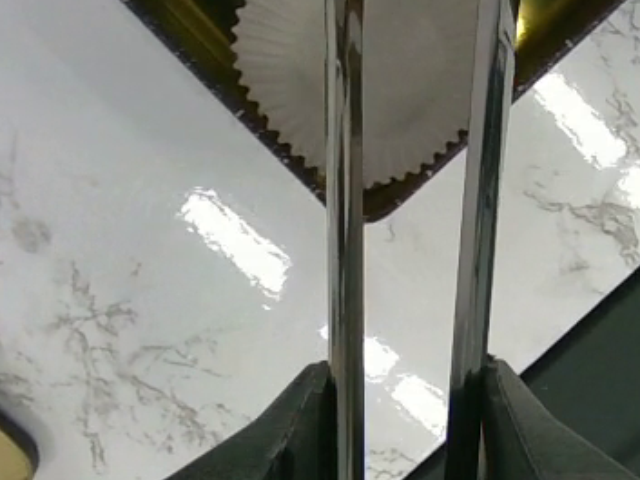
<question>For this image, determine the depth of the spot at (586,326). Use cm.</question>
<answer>~26.4 cm</answer>
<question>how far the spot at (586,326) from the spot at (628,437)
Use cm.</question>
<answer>~5.2 cm</answer>
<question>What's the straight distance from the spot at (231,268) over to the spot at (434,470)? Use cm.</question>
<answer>~11.5 cm</answer>
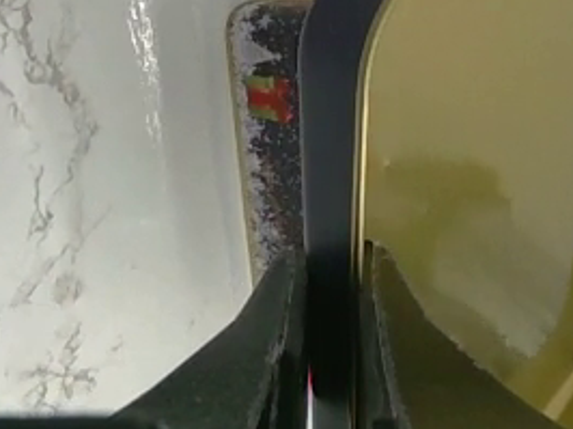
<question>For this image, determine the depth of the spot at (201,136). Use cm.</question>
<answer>~36.6 cm</answer>
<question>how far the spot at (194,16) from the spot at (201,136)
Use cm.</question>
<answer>~5.2 cm</answer>
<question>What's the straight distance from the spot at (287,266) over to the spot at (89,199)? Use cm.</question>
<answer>~22.3 cm</answer>
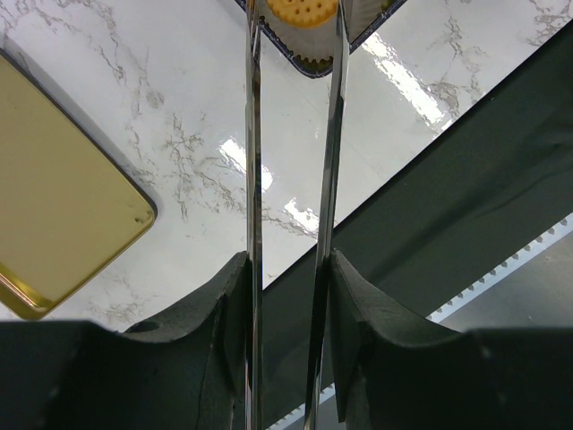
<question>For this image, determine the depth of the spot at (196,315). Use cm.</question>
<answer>~8.2 cm</answer>
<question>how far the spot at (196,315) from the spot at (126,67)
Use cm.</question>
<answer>~23.6 cm</answer>
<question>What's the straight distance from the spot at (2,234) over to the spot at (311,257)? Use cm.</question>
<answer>~27.0 cm</answer>
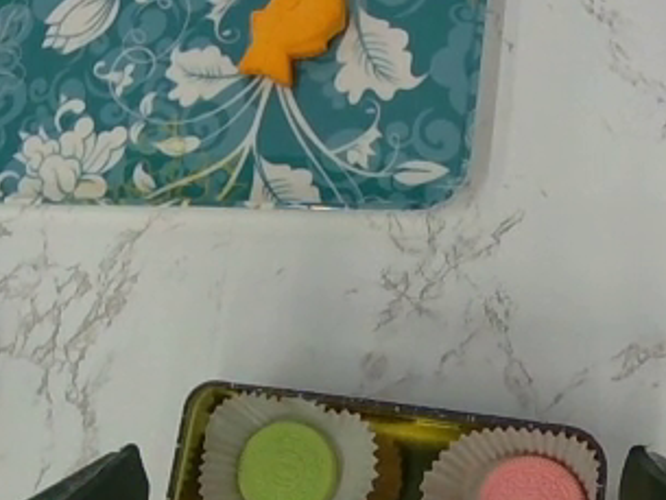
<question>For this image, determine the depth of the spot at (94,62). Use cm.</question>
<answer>~48.3 cm</answer>
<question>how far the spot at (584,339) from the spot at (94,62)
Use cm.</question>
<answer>~29.8 cm</answer>
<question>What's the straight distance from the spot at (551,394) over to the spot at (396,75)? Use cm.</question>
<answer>~17.4 cm</answer>
